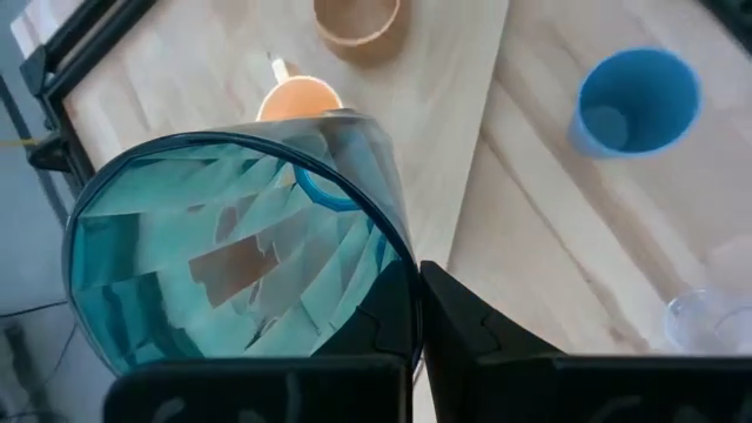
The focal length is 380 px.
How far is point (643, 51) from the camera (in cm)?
28.2
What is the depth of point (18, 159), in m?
1.87
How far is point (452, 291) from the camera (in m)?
0.08
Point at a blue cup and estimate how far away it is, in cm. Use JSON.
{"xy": [638, 99], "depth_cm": 33.7}
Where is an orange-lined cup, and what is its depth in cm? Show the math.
Position in the image: (301, 98)
Opposite edges: (271, 90), (336, 109)
Span in the image = √((336 − 271)² + (109 − 90)²) = 68 px
Physical span ≈ 6.0 cm
Distance from the camera = focal length × physical span / span in the image = 380 × 6.0 / 68 = 33.5 cm
